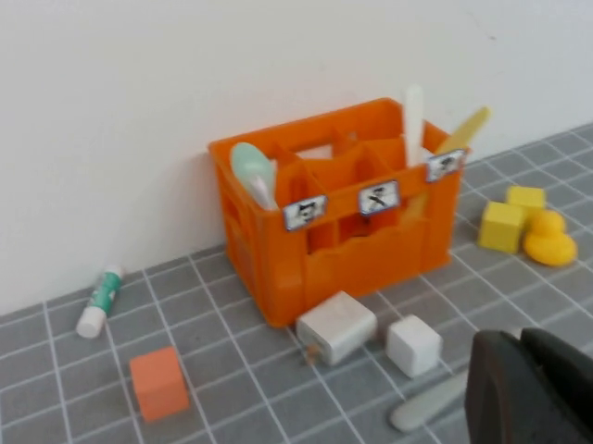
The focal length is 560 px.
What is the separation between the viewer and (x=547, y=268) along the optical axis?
567 millimetres

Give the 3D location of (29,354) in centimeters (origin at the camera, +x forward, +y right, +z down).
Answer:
(49.8, -23.3, 11.1)

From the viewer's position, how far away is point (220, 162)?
19.75 inches

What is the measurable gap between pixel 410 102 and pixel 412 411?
286 millimetres

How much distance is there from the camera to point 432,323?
507 mm

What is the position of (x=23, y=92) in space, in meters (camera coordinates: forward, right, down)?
(0.451, -0.215, -0.110)

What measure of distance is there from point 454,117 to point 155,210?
0.378 m

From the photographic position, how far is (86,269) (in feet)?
1.838

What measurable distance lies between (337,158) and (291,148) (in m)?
0.055

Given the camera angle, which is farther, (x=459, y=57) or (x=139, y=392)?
(x=459, y=57)

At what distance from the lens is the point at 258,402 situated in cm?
44.1

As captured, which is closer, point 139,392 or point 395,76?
point 139,392

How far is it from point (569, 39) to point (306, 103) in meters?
0.377

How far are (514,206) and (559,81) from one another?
0.253m

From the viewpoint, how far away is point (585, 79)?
76.4cm

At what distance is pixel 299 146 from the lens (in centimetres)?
57.1

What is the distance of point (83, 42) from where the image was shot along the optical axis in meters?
0.451

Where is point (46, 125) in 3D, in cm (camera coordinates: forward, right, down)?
(47.2, -20.6, -8.7)

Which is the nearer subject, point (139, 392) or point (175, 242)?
point (139, 392)

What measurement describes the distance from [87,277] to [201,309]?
0.415 ft

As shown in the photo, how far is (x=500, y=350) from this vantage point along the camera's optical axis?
0.324 ft
